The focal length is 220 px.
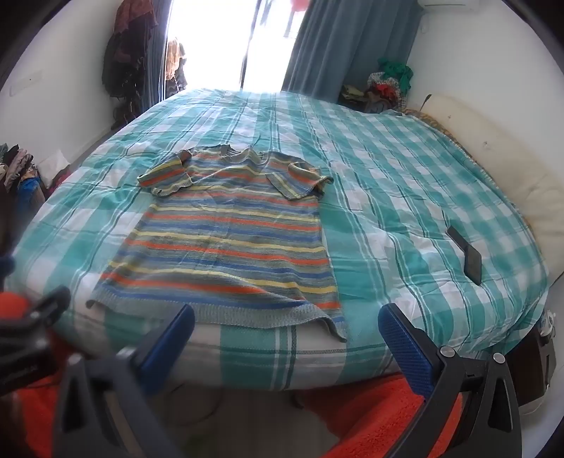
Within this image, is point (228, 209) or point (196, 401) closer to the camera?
point (228, 209)

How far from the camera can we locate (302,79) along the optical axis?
1866 millimetres

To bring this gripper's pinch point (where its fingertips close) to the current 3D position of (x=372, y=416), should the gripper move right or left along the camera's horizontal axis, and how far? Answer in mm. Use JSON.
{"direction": "right", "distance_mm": 132}

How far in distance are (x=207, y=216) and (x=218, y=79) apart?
3050 millimetres

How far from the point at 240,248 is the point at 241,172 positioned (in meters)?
0.237

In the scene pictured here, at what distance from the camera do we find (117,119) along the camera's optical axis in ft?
5.336

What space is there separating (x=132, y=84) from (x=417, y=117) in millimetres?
2683

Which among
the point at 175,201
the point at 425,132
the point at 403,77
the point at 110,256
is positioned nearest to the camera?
the point at 110,256

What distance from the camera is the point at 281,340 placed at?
0.264 m

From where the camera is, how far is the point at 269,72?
2.073 metres

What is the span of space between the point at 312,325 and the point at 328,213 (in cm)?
27.6

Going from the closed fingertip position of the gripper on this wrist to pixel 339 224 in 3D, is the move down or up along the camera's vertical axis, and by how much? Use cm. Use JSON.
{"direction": "up", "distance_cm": 7.5}

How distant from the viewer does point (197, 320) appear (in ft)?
0.805

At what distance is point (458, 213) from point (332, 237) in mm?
642

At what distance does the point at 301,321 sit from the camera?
0.898ft

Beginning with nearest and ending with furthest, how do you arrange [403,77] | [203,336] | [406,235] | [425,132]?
[203,336] → [406,235] → [425,132] → [403,77]

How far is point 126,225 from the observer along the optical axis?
34.2 centimetres

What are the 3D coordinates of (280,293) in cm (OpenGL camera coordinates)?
(-0.6, -7.4, -30.9)

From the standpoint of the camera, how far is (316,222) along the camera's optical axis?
1.441 ft

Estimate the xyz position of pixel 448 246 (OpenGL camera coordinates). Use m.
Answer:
(0.494, -0.014, -0.521)

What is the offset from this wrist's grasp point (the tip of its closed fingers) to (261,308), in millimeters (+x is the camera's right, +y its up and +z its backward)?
(-33, -52, -151)

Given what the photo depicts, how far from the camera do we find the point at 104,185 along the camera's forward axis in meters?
0.411

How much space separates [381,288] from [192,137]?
27.90 inches

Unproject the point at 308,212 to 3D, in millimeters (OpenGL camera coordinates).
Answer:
(51, 63, -460)

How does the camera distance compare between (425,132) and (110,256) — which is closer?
(110,256)

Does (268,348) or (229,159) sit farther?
(229,159)

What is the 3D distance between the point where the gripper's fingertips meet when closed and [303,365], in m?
0.190
